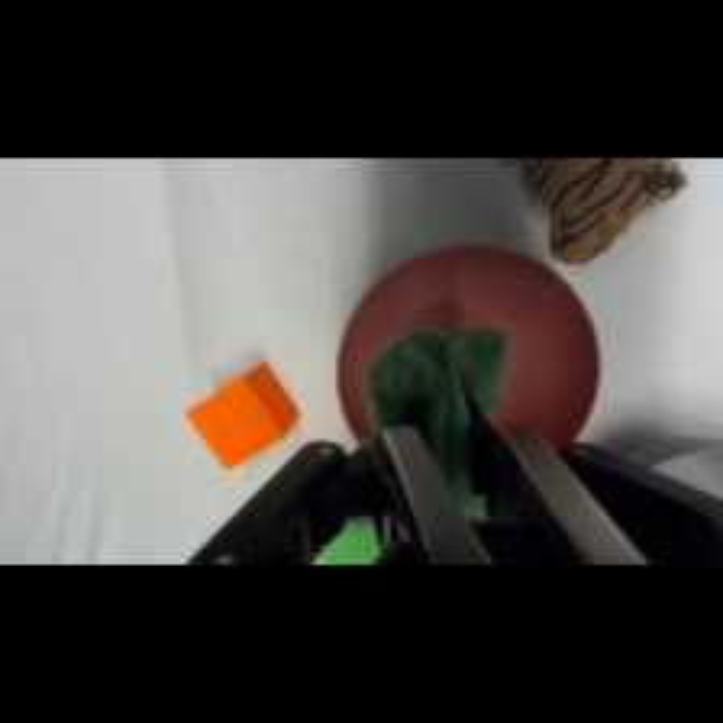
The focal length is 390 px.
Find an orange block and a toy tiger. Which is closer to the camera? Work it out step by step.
Orange block: at (253, 411), depth ≈ 29.3 cm
Toy tiger: at (592, 201), depth ≈ 23.6 cm
Comparison: 23.6 < 29.3
Closer: toy tiger
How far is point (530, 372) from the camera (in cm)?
30.4
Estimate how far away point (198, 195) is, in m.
0.314
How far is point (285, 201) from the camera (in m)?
0.309
